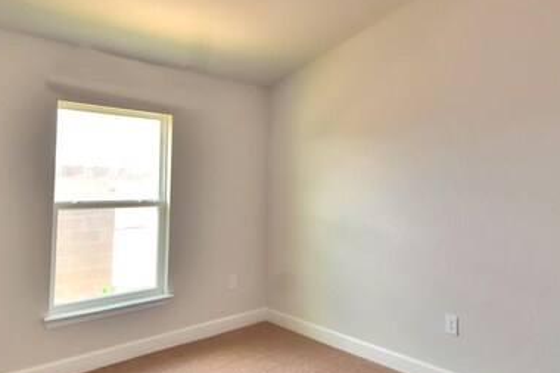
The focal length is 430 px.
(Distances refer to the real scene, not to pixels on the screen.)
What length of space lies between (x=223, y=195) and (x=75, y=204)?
121 cm

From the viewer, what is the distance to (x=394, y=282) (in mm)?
3029

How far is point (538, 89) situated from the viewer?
2335 millimetres

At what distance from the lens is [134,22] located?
2.74m

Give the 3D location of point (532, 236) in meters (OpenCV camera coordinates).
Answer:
(1.41, 0.27, 2.36)

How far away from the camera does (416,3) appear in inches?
113

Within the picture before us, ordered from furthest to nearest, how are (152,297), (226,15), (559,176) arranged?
(152,297) → (226,15) → (559,176)

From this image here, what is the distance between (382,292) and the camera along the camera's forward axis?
10.2ft

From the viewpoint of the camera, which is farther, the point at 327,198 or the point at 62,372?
the point at 327,198

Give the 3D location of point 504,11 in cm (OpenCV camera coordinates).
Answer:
(133, -104, 245)

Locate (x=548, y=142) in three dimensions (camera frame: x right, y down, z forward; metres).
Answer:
(1.47, -0.25, 2.30)

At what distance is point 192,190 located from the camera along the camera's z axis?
141 inches

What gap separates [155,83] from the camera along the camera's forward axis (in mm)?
3337

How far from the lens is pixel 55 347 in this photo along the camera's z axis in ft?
9.48

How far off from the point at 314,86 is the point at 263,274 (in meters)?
1.81

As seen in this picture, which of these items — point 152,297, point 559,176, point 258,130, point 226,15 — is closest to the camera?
point 559,176

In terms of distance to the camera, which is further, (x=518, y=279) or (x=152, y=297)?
(x=152, y=297)

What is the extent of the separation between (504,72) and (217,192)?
237 centimetres

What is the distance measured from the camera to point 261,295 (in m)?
4.08

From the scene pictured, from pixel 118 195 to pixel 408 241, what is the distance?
6.94ft

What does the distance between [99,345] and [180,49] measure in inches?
85.8

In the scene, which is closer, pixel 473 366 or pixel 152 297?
pixel 473 366

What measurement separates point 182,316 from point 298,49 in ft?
7.67
